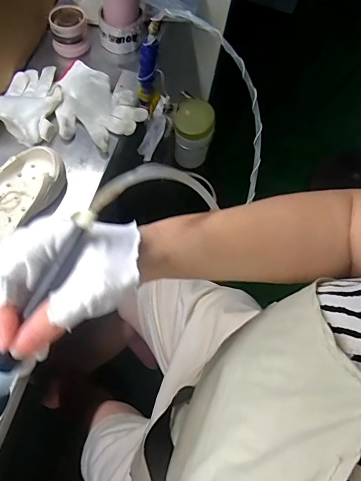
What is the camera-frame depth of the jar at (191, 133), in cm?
76.7
